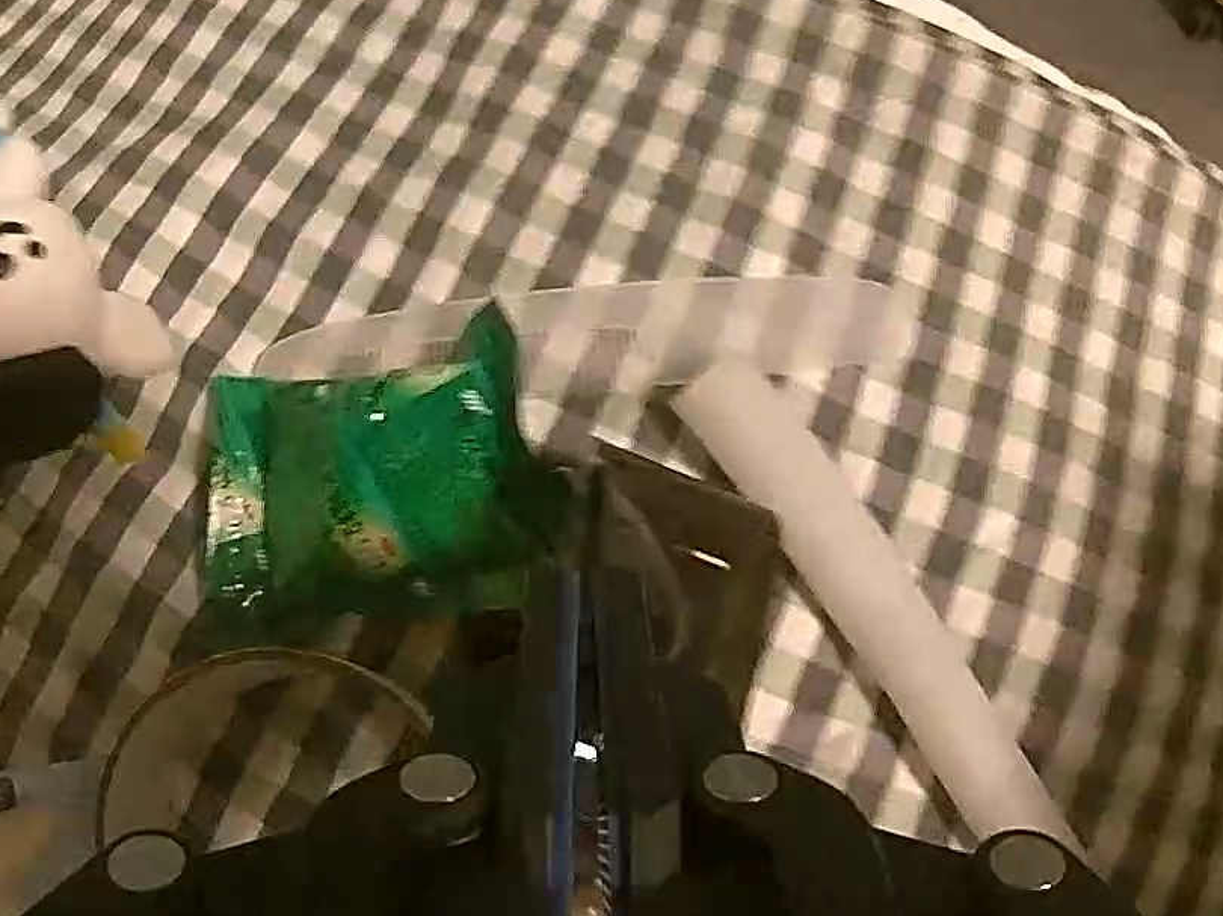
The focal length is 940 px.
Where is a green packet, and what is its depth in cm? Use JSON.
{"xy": [373, 494], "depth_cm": 18.6}
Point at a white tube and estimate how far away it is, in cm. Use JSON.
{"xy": [769, 453], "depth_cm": 19.7}
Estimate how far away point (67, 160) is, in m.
0.24
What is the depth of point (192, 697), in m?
0.17
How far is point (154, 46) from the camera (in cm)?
26.1
